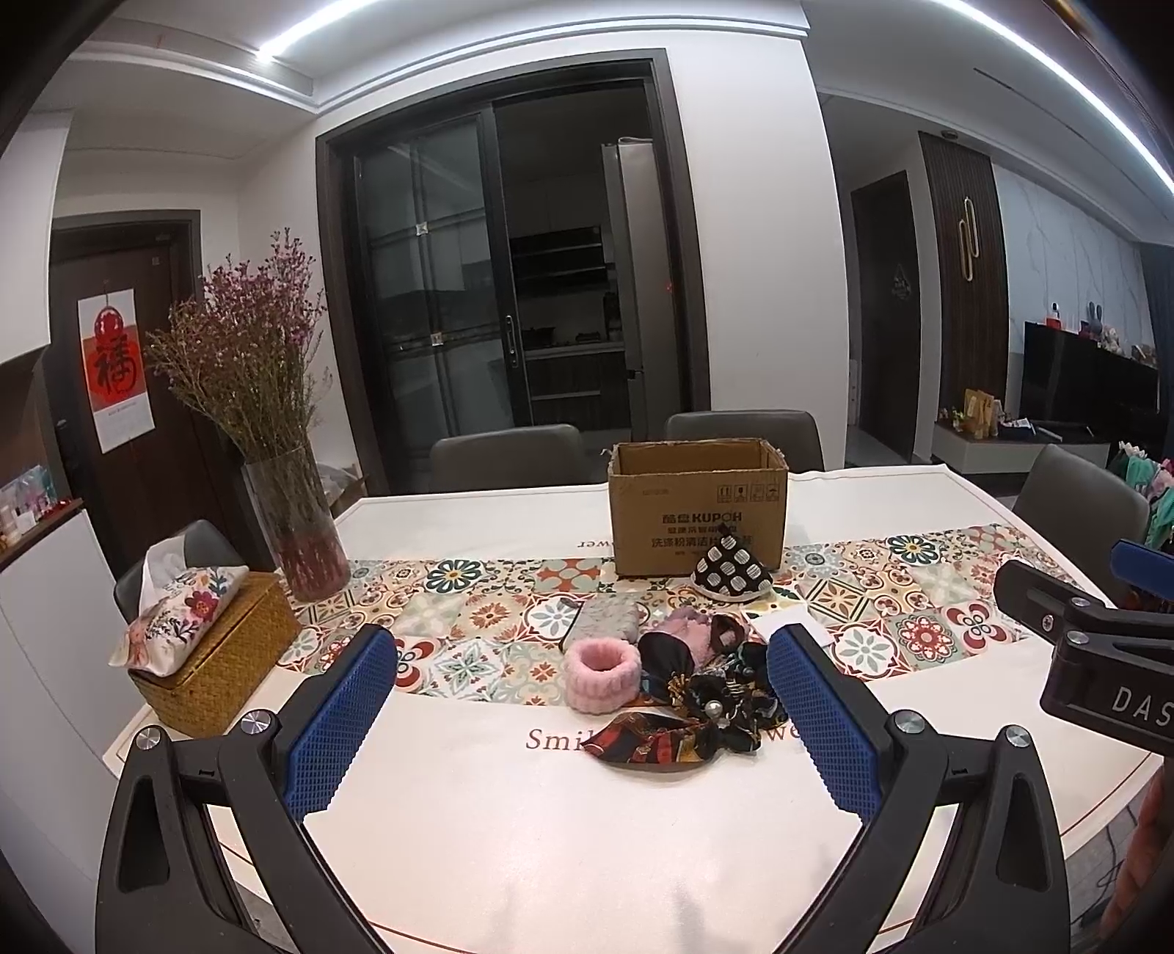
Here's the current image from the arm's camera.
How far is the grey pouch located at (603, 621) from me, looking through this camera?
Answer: Depth: 20.4 inches.
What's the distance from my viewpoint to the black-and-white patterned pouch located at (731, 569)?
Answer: Somewhere near 20.8 inches.
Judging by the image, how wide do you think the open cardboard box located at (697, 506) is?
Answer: About 9.0 inches, judging by the image.
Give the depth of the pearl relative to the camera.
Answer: 14.4 inches.
